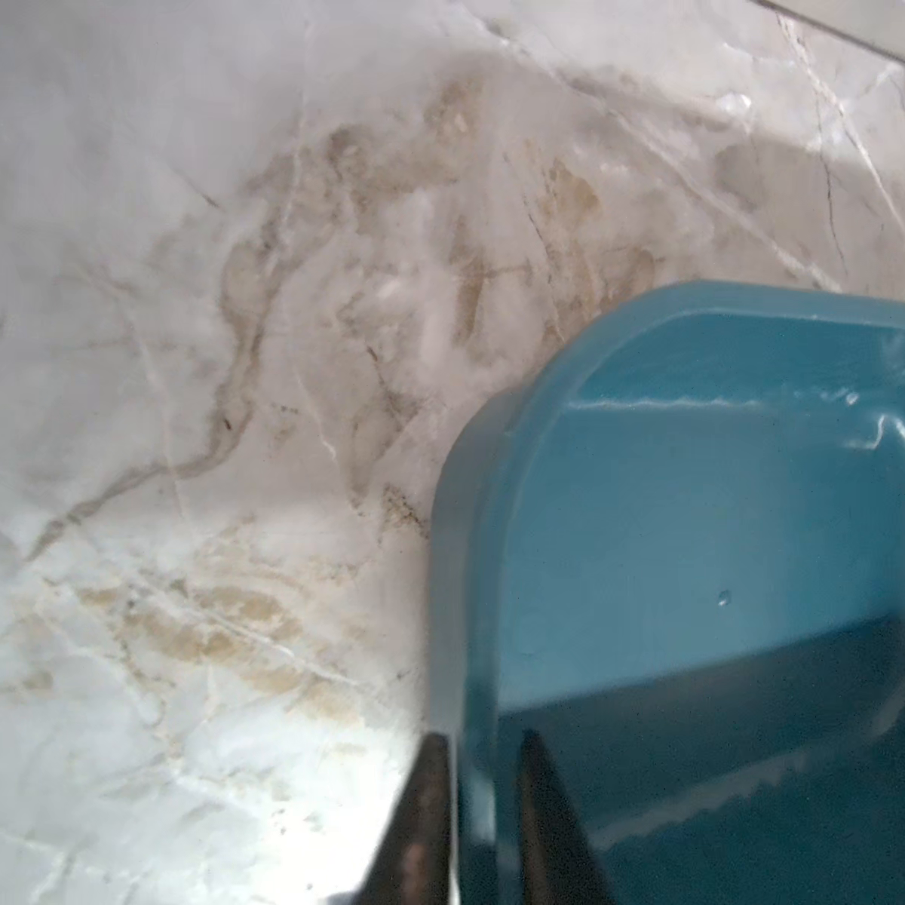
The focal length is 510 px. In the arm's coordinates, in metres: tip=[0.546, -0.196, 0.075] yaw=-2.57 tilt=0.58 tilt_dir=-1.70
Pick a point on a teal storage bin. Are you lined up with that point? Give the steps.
Teal storage bin: at (786, 529)
Spot straight below the gripper: (419, 648)
Offset right in the image ≈ 0.139 m
Offset up in the image ≈ 0.024 m
Image right, in the arm's axes = (cos(yaw), sin(yaw)) = (cos(-2.57), sin(-2.57)) = (-0.841, -0.541)
Image up, in the arm's axes = (-sin(yaw), cos(yaw)) = (0.541, -0.841)
Move = offset right * image right + offset up * image up = 0.139 * (-0.841, -0.541) + 0.024 * (0.541, -0.841) = (-0.104, -0.095) m
Target = tip + move = (0.546, -0.196) + (-0.104, -0.095) = (0.442, -0.291) m
Length of the move = sqrt((-0.104)^2 + (-0.095)^2) = 0.141 m
Lined up (within 0.02 m)? 0.141 >= 0.02, so no
